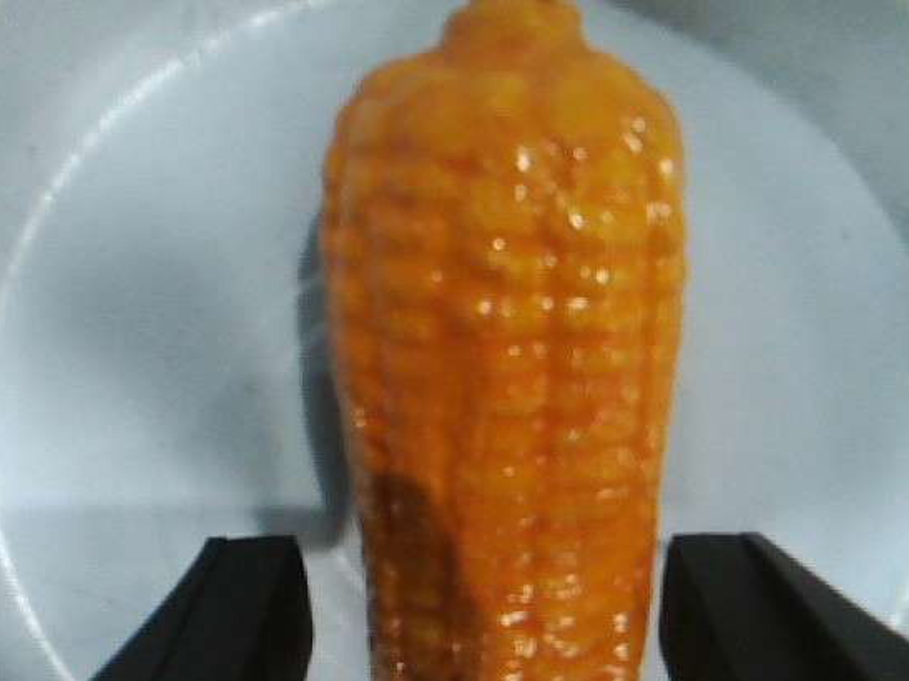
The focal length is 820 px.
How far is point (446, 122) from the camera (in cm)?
8.7
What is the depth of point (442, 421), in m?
0.094
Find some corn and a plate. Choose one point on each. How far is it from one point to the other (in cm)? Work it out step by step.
Corn: pixel (506, 223), depth ≈ 8.6 cm
Plate: pixel (135, 394), depth ≈ 13.3 cm
Difference in the image plane ≈ 6.1 cm
Depth difference = 13.3 − 8.6 = 4.7 cm
Distance = √(difference in the image plane² + depth difference²) = √(6.1² + 4.7²) = 7.7 cm
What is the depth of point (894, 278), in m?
0.126
